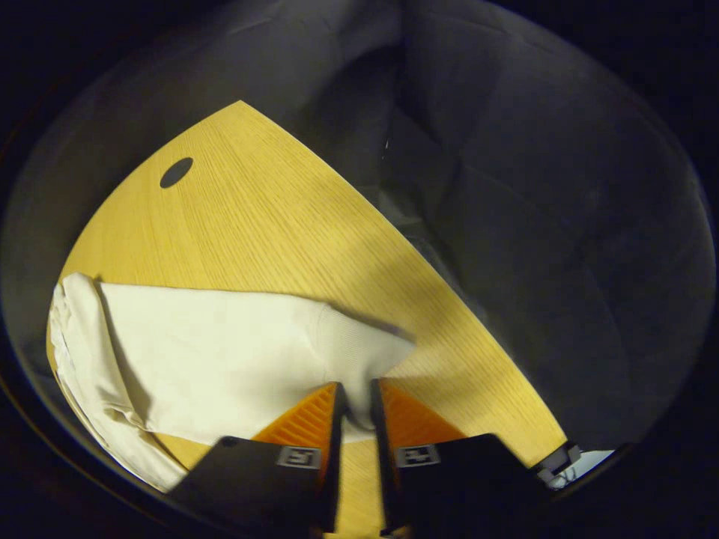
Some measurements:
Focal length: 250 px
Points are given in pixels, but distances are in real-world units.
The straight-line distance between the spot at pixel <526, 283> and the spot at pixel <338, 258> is 471mm.
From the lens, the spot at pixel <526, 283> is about 438mm away.
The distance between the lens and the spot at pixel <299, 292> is 160mm.
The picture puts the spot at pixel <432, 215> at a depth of 589mm.
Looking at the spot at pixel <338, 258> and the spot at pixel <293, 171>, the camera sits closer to the spot at pixel <338, 258>.
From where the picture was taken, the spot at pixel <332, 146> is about 481mm away.
